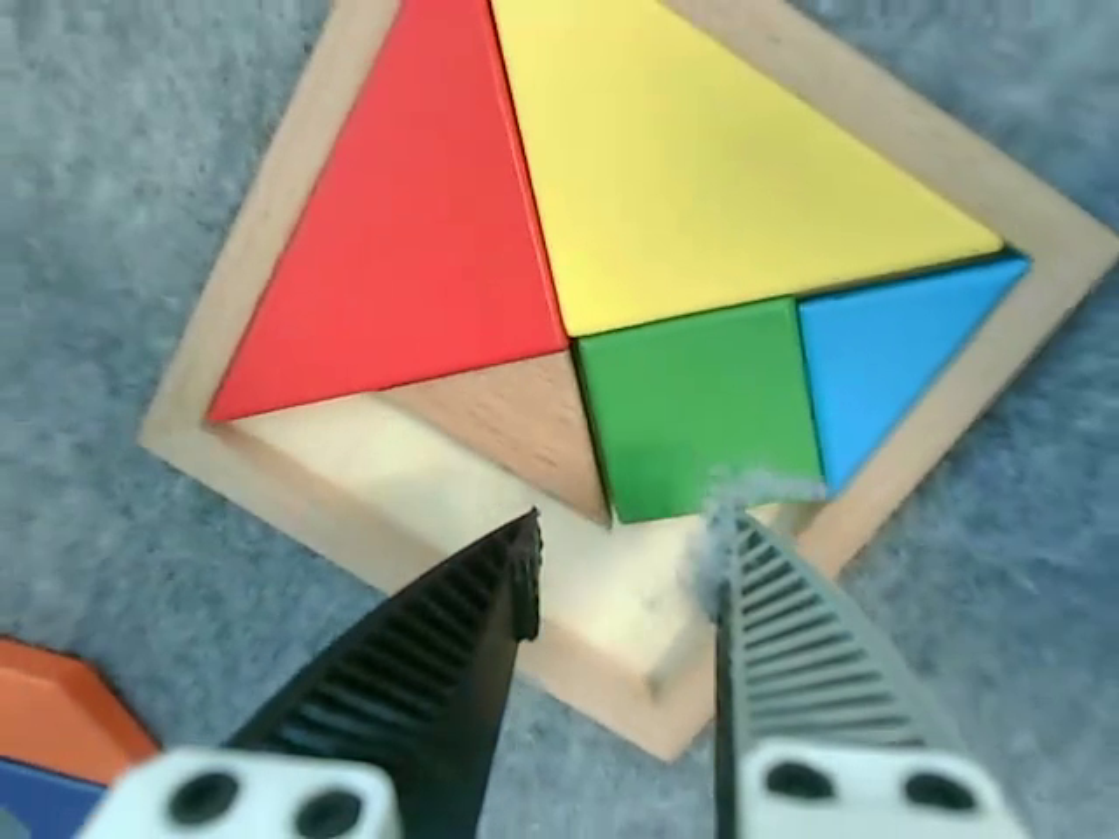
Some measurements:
**Question:** Before the grasp: does the green square fit within a 26 millimeters grip aperture? Return a boolean.
**Answer:** False

